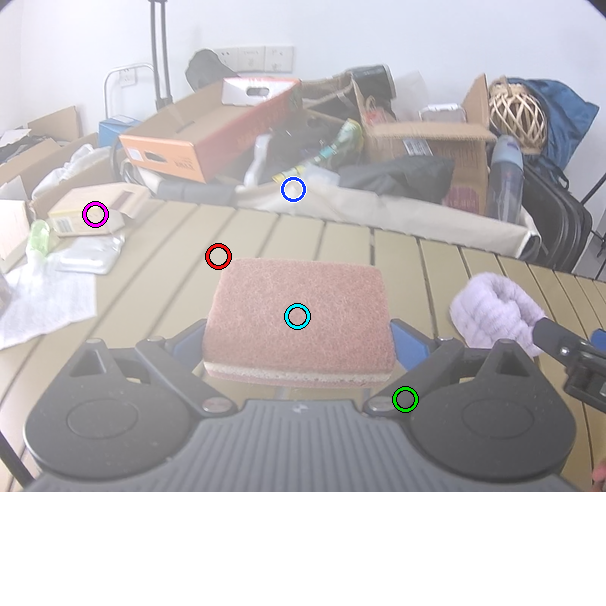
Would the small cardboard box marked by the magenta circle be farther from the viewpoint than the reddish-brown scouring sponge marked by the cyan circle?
Yes.
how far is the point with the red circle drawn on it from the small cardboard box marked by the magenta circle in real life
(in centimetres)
Approx. 18.8 cm.
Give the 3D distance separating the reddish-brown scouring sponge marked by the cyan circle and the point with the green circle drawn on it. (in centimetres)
Approx. 7.8 cm.
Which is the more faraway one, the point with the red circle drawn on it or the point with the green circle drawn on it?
The point with the red circle drawn on it.
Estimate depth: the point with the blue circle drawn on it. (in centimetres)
Approx. 38.7 cm.
